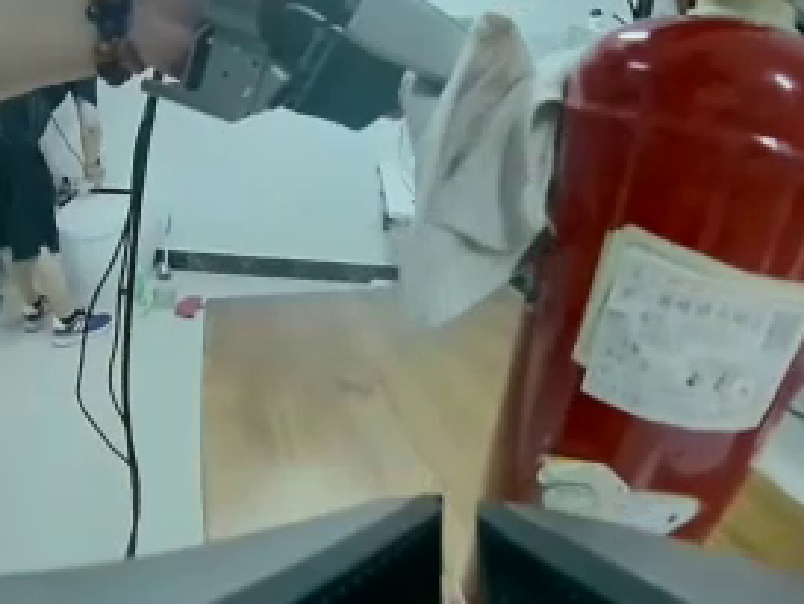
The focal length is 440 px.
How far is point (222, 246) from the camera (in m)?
2.389
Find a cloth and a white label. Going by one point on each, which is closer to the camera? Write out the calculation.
Cloth: pixel (484, 139), depth: about 18.6 cm
White label: pixel (687, 340), depth: about 12.7 cm
Compare the depths: 12.7 < 18.6
Closer to the camera: white label
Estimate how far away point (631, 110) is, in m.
0.128
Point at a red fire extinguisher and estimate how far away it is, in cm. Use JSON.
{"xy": [720, 151], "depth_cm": 11.3}
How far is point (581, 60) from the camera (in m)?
0.152
